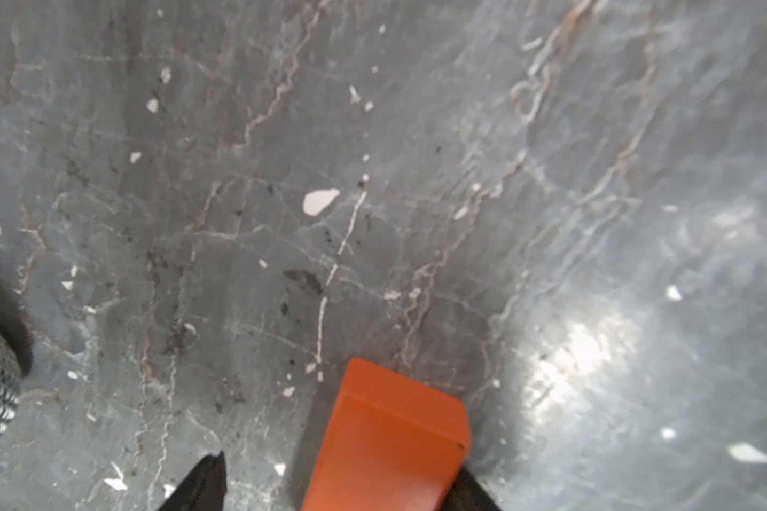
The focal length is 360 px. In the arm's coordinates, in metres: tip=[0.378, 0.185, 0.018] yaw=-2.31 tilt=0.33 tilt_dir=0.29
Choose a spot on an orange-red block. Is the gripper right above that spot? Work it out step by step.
Orange-red block: pixel (397, 440)
Where the gripper would land: (327, 473)
Offset right in the picture ≈ 0.018 m
Offset up in the picture ≈ 0.019 m
Picture right, in the arm's axes = (cos(yaw), sin(yaw)) = (cos(-2.31), sin(-2.31)) = (-0.674, -0.739)
Picture up, in the arm's axes = (-sin(yaw), cos(yaw)) = (0.739, -0.674)
Move = offset right · picture right + offset up · picture up = 0.018 · (-0.674, -0.739) + 0.019 · (0.739, -0.674) = (0.002, -0.026) m
Goal = tip + move = (0.378, 0.185) + (0.002, -0.026) = (0.380, 0.159) m
Distance to move = √(0.002² + (-0.026)²) = 0.026 m
Lined up (within 0.02 m)? 0.026 ≥ 0.02, so no
